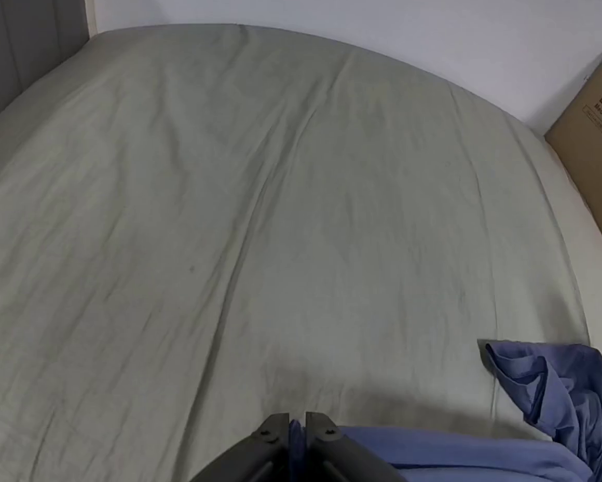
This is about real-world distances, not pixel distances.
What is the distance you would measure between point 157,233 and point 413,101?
20.86 inches

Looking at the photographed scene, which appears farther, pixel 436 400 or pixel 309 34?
pixel 309 34

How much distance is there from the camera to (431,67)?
72.8cm

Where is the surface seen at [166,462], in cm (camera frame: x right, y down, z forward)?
(-8.9, 13.9, 14.0)

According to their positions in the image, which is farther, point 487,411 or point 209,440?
point 487,411

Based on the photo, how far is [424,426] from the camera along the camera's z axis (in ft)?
0.62

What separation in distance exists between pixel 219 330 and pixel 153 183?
0.17 metres

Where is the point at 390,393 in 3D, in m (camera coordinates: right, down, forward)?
(0.070, 0.115, 0.199)

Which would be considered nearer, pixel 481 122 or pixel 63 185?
pixel 63 185

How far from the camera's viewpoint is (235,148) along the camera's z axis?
0.32 m

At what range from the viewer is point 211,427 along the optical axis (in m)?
0.16

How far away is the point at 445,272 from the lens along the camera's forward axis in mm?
282

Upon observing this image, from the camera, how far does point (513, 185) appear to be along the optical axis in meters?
0.45

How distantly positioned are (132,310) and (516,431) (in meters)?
0.36

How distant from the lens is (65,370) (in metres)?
0.16

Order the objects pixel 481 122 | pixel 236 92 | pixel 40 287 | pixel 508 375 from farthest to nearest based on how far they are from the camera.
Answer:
pixel 481 122 → pixel 236 92 → pixel 508 375 → pixel 40 287

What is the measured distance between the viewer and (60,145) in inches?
11.30

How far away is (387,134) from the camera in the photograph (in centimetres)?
41.4

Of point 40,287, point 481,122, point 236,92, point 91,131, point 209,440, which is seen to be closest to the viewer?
point 209,440

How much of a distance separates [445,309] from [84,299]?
1.045 ft

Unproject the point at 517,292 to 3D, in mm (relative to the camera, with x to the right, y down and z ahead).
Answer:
(266, 51, 296)

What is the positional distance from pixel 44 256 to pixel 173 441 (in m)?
0.20

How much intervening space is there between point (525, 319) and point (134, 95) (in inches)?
23.58
